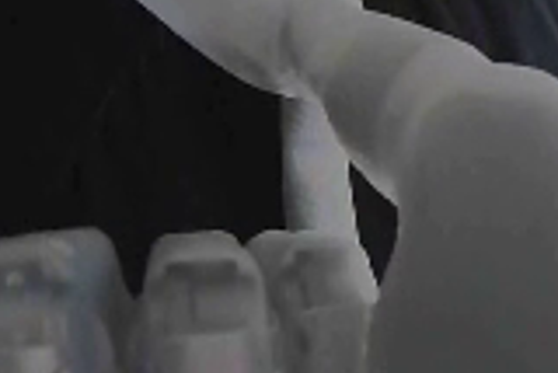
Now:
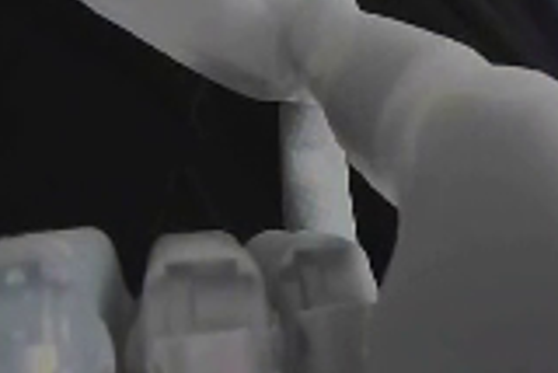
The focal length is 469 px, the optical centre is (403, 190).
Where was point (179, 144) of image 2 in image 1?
[142, 49]
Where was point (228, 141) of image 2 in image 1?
[189, 66]
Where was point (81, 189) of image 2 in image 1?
[38, 52]
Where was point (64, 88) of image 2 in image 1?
out of view
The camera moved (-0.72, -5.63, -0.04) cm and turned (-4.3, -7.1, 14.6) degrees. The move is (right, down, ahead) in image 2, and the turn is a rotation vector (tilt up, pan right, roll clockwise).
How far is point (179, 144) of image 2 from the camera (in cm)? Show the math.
Match in image 1: (142, 49)
Lens distortion: too large to triangulate
Depth by eye ≈ 55.9 cm
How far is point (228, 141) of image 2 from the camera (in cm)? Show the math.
Match in image 1: (189, 66)
Lens distortion: too large to triangulate
Depth by eye ≈ 60.6 cm
